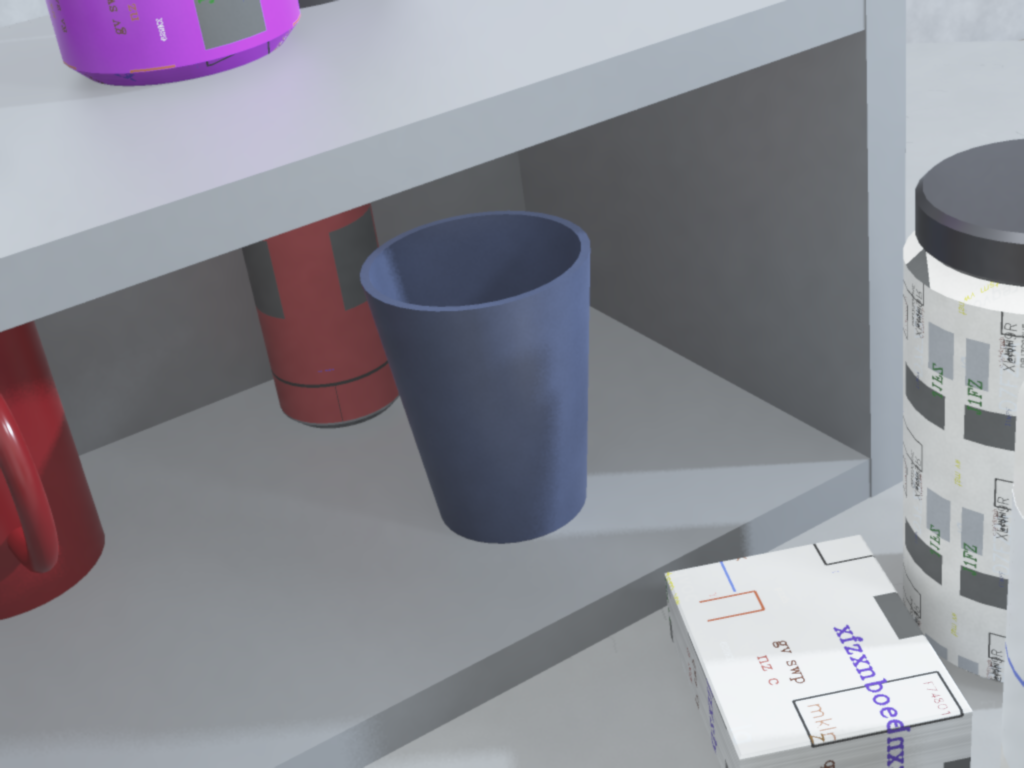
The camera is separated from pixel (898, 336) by 50.1 cm.
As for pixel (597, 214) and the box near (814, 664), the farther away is pixel (597, 214).
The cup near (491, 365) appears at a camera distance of 45.7 cm.
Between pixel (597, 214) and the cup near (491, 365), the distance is 18.0 cm.
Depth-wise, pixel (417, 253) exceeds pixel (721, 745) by 9.5 cm.
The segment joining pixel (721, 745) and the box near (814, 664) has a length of 3.5 cm.
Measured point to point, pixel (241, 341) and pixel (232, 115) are 23.3 cm apart.
